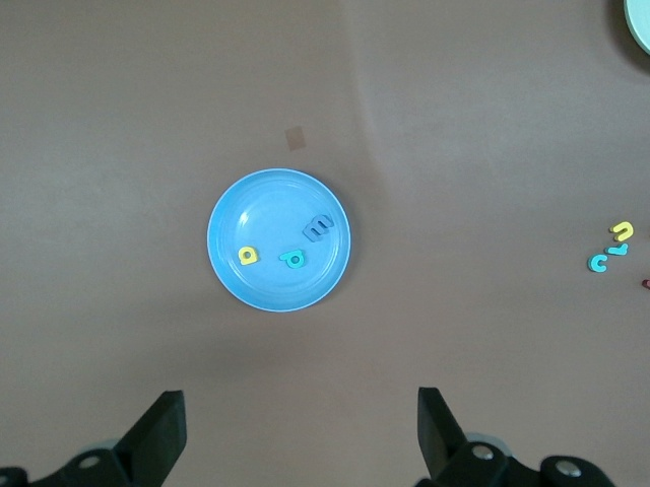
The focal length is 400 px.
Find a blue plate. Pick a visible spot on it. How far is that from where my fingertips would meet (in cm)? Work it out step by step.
Where the fingertips would meet: at (303, 396), depth ≈ 16.4 cm
Blue plate: at (278, 227), depth ≈ 56.0 cm
Ahead = object depth - fingertip depth = 56.0 - 16.4 = 39.6 cm
Right of the fingertips ≈ -6.0 cm
Down from the fingertips ≈ -9.1 cm
Total distance = sqrt(ahead^2 + right^2 + down^2) = sqrt(39.6^2 + (-6.0)^2 + (-9.1)^2) = 41.1 cm
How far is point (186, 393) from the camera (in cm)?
59.7
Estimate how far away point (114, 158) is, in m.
0.562
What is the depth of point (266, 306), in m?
0.556
